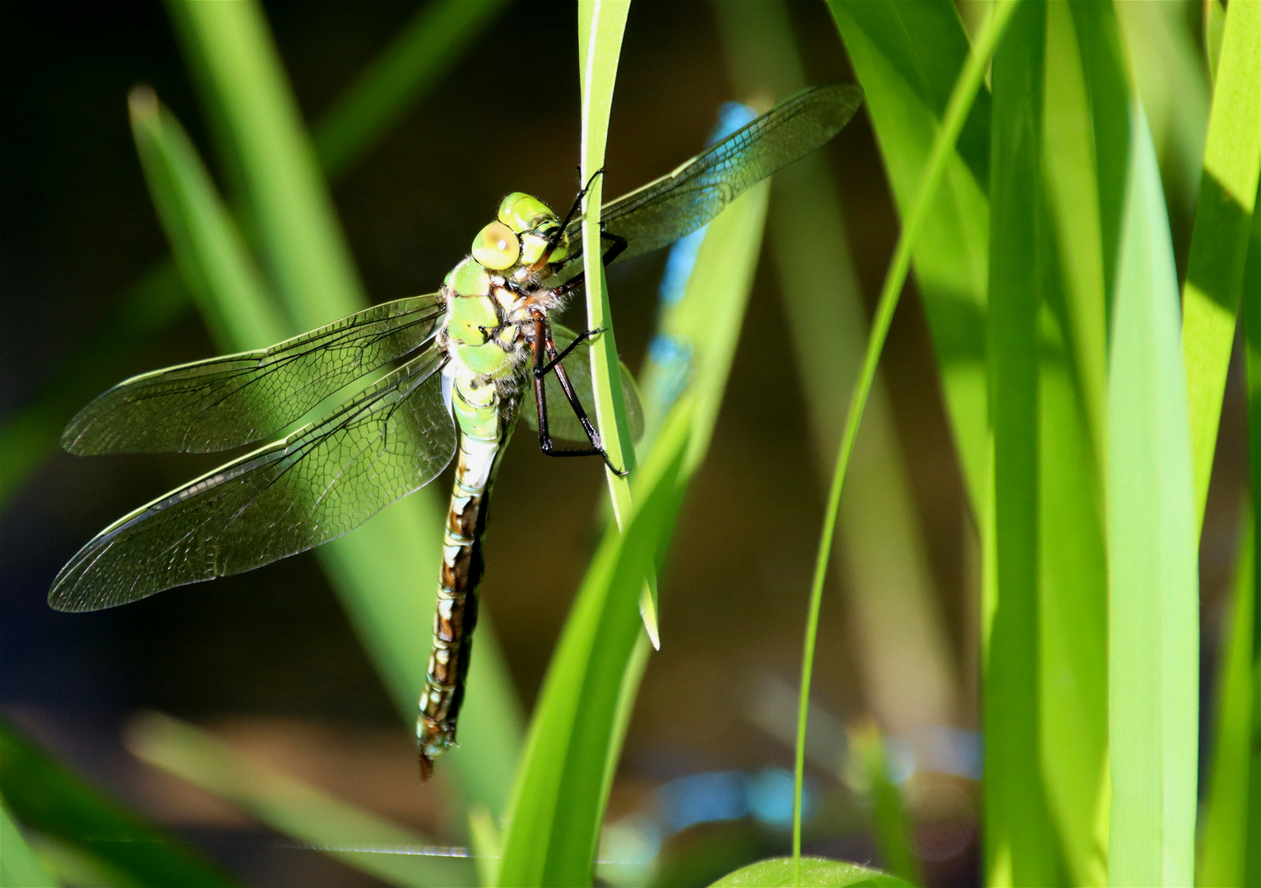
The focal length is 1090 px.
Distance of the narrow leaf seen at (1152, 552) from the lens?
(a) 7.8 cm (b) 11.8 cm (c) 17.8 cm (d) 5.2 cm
(b)
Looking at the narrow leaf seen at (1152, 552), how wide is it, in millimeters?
9 mm
